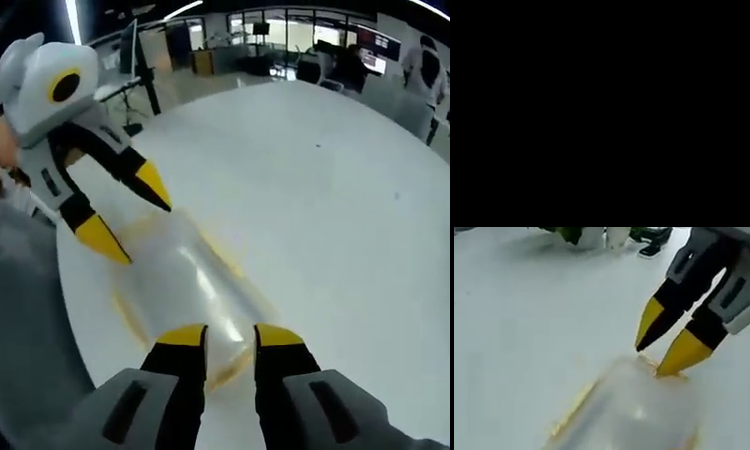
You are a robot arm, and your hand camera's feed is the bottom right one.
The camera sees pixel (523, 233) at a depth of 74.0 cm.
The camera depth at pixel (730, 375) is 32.6 cm.
Compared with pixel (621, 323), pixel (603, 279) is farther from the lens by 11.6 cm.
When pixel (529, 239) and pixel (502, 273) are compared by camera distance, the farther is pixel (529, 239).
